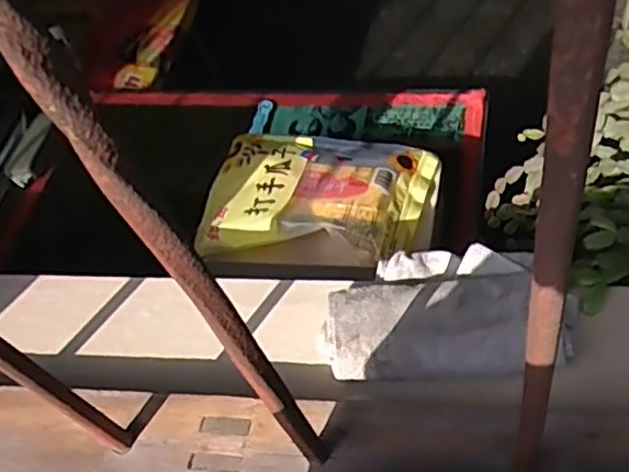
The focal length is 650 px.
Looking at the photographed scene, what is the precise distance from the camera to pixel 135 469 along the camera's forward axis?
49.8cm

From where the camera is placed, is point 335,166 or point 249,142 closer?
point 335,166

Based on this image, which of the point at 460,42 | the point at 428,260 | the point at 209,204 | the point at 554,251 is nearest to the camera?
the point at 554,251

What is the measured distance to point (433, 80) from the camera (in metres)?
2.014

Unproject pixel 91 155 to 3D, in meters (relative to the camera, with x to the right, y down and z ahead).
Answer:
(-0.068, -0.024, 0.226)

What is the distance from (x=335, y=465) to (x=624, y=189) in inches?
16.33

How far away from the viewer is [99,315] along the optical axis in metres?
0.648

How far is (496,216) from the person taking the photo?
801 millimetres

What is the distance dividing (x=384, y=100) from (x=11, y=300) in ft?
2.307

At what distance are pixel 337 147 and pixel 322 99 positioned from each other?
309 millimetres

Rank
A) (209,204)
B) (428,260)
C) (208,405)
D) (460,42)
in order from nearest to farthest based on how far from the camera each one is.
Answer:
(208,405) → (428,260) → (209,204) → (460,42)

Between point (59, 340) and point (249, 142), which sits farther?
point (249, 142)

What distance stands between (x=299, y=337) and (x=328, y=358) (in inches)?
2.82

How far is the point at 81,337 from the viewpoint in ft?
2.093

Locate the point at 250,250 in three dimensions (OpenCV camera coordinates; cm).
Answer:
(-7.8, 2.1, 86.7)

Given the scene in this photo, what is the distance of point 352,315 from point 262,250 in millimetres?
353

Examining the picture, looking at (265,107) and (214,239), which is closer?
(214,239)

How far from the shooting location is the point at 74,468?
1.670 ft

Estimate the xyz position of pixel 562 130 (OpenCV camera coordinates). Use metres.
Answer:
(0.068, -0.029, 0.176)

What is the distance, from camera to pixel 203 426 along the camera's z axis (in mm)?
499

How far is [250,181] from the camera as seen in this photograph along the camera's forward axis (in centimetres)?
90.8

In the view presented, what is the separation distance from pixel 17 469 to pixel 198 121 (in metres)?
0.834

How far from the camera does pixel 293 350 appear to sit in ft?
1.892
